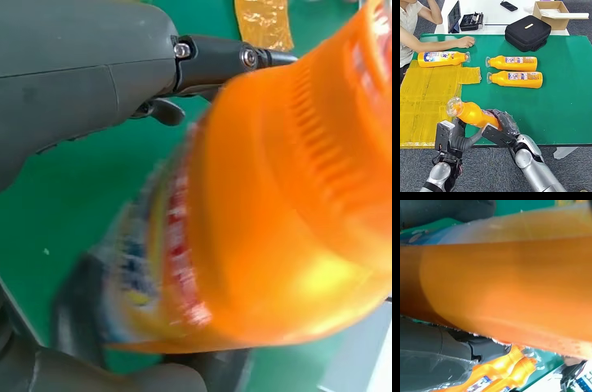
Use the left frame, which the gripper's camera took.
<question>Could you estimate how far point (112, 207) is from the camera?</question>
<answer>Roughly 0.326 m from the viewpoint.</answer>
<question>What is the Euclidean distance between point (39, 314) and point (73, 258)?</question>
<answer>Roughly 0.049 m.</answer>
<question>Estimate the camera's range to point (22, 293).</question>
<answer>Roughly 0.272 m from the viewpoint.</answer>
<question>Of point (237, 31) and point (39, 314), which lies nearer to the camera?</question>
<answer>That would be point (39, 314).</answer>
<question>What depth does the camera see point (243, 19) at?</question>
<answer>Depth: 0.438 m.</answer>
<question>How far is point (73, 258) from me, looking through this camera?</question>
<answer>Approximately 0.302 m.</answer>
